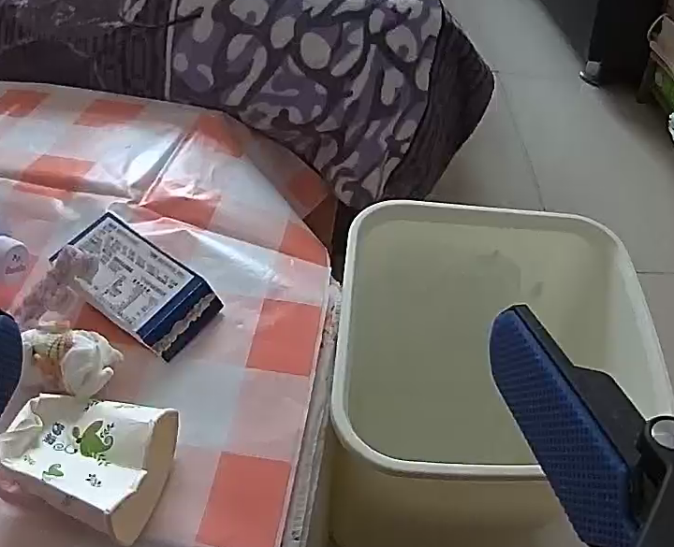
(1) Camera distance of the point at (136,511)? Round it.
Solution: Close to 24 cm.
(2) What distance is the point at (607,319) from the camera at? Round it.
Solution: Roughly 42 cm.
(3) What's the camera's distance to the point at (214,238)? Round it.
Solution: Its depth is about 41 cm.
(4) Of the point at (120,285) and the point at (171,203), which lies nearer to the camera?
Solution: Pretty sure it's the point at (120,285).
